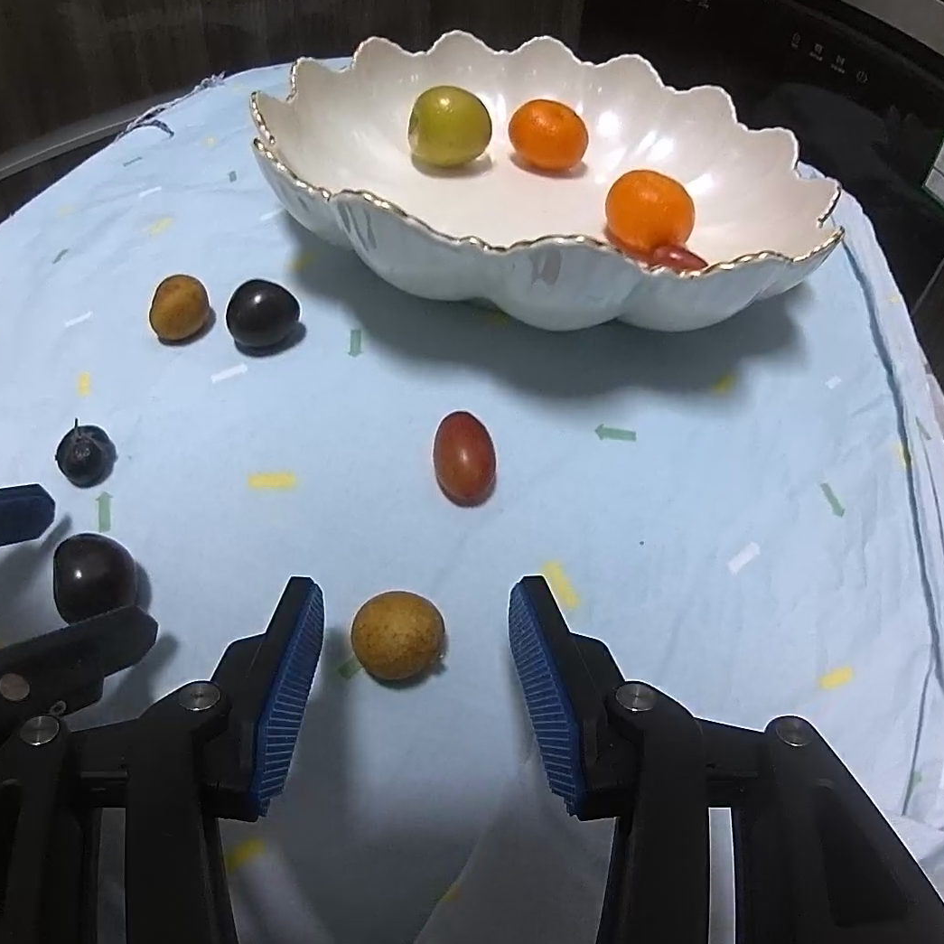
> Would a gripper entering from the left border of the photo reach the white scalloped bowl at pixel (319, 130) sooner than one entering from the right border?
yes
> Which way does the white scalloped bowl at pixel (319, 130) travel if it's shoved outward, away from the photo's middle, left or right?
left
